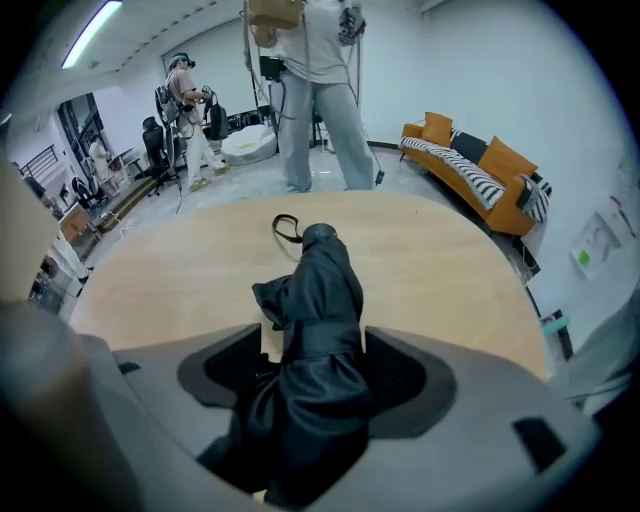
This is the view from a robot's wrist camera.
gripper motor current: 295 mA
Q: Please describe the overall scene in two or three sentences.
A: A gripper is reaching over a light wooden tabletop, with a folded black umbrella lying in front of it. Behind the table is a bright room with white walls, where people are standing and some wear equipment. A sofa with cushions sits against the wall on the right.
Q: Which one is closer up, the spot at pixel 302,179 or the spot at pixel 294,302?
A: The spot at pixel 294,302
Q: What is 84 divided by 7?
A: 84 divided by 7 is 12.
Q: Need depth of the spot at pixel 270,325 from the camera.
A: ~13.3 centimetres
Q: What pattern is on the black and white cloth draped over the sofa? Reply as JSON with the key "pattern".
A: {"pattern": "stripes"}
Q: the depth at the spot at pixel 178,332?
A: ~12.8 centimetres
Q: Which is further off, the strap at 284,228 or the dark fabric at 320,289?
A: The strap
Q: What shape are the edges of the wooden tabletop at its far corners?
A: The far corners of the tabletop are rounded.
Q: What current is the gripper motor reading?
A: The gripper motor current is 295 mA.
